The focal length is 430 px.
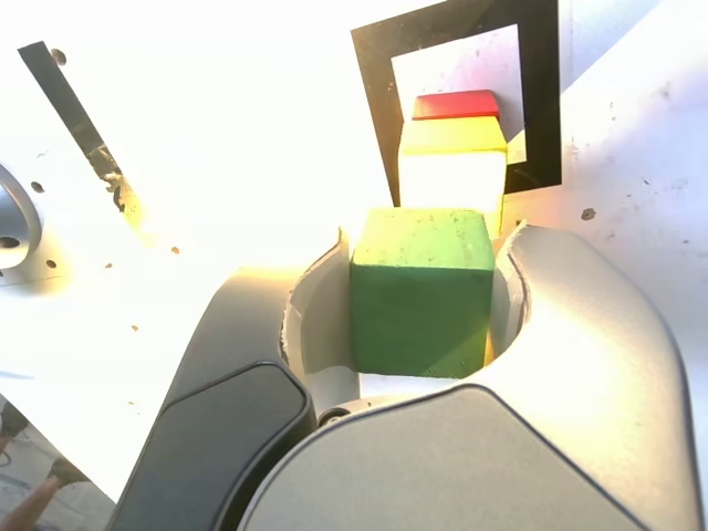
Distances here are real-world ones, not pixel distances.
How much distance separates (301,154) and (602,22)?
16.5 cm

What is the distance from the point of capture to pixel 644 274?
269 mm

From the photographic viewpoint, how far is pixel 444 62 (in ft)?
0.72

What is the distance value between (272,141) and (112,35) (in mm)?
103

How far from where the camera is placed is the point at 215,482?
0.06 m

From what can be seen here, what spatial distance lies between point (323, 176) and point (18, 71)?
0.19 metres

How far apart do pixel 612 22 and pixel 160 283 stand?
0.33 m

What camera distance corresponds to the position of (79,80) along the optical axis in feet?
0.83

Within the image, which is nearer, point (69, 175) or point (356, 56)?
point (356, 56)

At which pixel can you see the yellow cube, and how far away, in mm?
(455, 167), 159 mm

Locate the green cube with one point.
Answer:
[420,289]

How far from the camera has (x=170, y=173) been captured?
0.918 feet

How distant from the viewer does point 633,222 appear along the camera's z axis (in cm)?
25.2

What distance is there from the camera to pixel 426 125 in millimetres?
184

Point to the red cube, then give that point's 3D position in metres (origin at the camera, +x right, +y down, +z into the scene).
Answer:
(455,104), at (0.049, -0.077, 0.204)

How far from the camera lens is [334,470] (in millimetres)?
55

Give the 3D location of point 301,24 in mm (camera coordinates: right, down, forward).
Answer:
(-25, -123, 219)

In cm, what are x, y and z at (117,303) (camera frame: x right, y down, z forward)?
(-19.4, 3.1, 35.8)

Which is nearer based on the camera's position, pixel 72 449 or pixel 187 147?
pixel 187 147

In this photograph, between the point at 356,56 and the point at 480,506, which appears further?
the point at 356,56
